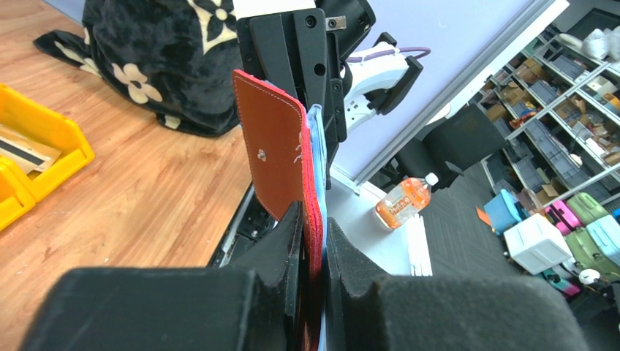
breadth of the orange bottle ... 9.2 cm
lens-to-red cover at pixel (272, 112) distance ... 15.5 cm
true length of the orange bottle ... 20.3 cm
